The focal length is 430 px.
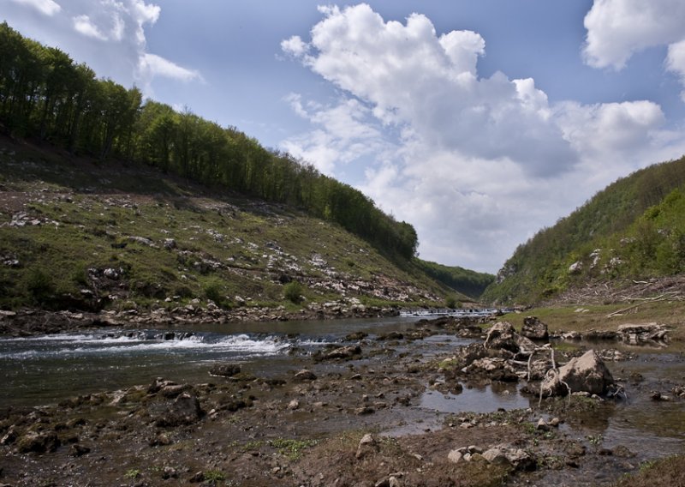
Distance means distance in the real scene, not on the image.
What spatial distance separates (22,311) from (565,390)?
4968 cm

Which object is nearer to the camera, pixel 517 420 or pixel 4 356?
pixel 517 420

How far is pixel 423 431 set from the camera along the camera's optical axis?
14.1m

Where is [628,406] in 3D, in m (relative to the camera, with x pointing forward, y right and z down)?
(15.98, 10.58, 6.04)

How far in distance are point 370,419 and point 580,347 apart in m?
21.1

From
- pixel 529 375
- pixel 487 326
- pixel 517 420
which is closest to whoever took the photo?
pixel 517 420

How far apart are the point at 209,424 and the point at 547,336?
2991cm

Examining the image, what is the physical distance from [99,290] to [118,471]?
47.7m

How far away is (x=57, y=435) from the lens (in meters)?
14.3

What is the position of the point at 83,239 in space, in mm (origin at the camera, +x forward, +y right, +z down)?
(60469, -36307, -540)

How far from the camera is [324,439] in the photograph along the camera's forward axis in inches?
543

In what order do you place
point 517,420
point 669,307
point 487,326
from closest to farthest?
point 517,420 < point 669,307 < point 487,326

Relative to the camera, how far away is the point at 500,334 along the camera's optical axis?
28281mm

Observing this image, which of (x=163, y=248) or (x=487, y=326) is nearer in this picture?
(x=487, y=326)

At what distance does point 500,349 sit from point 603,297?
35.0m

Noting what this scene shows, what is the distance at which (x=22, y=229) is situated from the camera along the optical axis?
5584 cm

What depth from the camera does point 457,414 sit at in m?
16.0

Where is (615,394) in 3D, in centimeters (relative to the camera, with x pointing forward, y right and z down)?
(1720, 1088, 603)

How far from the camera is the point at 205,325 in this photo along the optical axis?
52.3 meters

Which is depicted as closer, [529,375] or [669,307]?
[529,375]

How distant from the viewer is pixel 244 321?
194 feet

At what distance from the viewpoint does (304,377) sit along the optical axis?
943 inches

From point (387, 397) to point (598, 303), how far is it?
41340 mm
